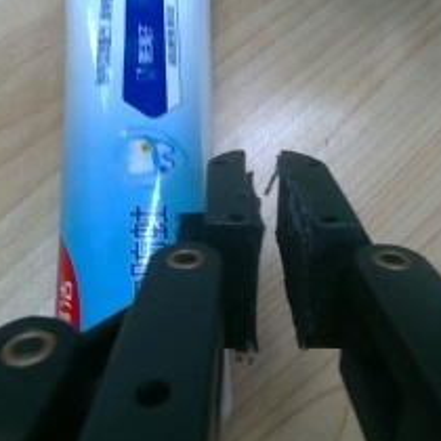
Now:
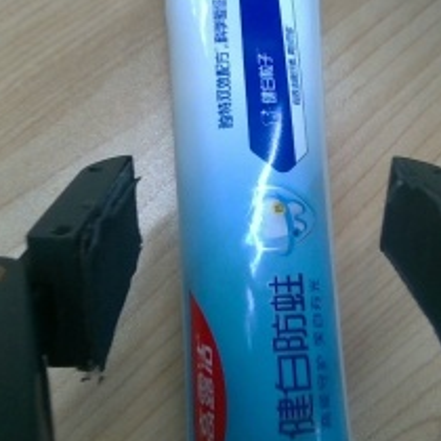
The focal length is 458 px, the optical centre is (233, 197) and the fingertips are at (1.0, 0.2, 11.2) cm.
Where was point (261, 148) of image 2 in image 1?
[134, 99]
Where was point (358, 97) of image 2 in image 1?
[255, 83]
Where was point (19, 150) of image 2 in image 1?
out of view
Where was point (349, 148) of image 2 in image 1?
[249, 124]
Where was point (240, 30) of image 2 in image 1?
[124, 8]
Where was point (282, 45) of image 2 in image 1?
[163, 19]
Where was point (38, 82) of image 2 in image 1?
out of view
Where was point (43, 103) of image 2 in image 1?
out of view
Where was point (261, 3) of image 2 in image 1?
out of view
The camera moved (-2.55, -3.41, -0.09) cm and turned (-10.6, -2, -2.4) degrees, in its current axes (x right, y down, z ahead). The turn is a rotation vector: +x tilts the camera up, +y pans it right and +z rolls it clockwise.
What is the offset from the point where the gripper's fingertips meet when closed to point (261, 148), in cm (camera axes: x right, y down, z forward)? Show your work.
Match in image 1: (134, 99)
Lens distortion: small
Without the rotation = (134, 99) rotated by (10.6, 2, 2.4) degrees = (151, 3)
Disparity in y = 3 - 148 = -145 px
Pixels from centre = 3 - 197 = -194 px
Depth = (focal length * move down - pixels from centre * move ahead) / disparity = (458 * (-3.41) - (-194) * (-0.09)) / (-145) = (-1561.78 - 17.46) / (-145) = -1579.24 / (-145) = 10.9 cm
Right of the camera = (x - centre x) * depth / focal length = (261 - 233) * 10.9 / 458 = 0.7 cm
Down from the camera = (y - centre y) * depth / focal length = (148 - 197) * 10.9 / 458 = -1.2 cm
Offset = (right, down, depth) - fingertips = (0.7, -1.2, 10.9) - (1.0, 0.2, 11.2) = (-0.3, -1.4, -0.3) cm
Would closing now pinch that exact spot? maybe
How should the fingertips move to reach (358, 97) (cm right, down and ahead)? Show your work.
Match in image 1: (255, 83)
Lens distortion: small
Without the rotation = (255, 83) rotated by (10.6, 2, 2.4) degrees = (280, -11)
Disparity in y = -11 - 97 = -108 px
Pixels from centre = -11 - 197 = -208 px
Depth = (focal length * move down - pixels from centre * move ahead) / disparity = (458 * (-3.41) - (-208) * (-0.09)) / (-108) = (-1561.78 - 18.72) / (-108) = -1580.5 / (-108) = 14.6 cm
Right of the camera = (x - centre x) * depth / focal length = (358 - 233) * 14.6 / 458 = 4.0 cm
Down from the camera = (y - centre y) * depth / focal length = (97 - 197) * 14.6 / 458 = -3.2 cm
Offset = (right, down, depth) - fingertips = (4.0, -3.2, 14.6) - (1.0, 0.2, 11.2) = (3.0, -3.4, 3.4) cm
Would closing now pinch that exact spot? no
